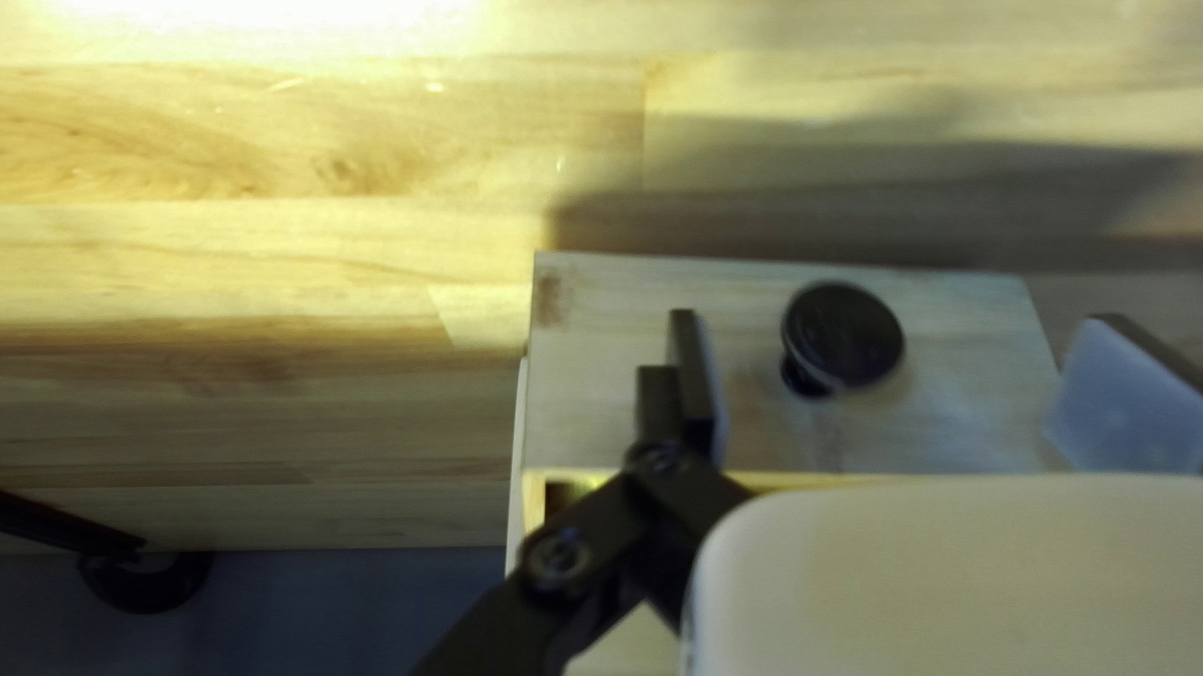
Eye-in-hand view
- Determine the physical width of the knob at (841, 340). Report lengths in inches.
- ~1.2 in
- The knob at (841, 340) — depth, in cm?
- ~16.3 cm
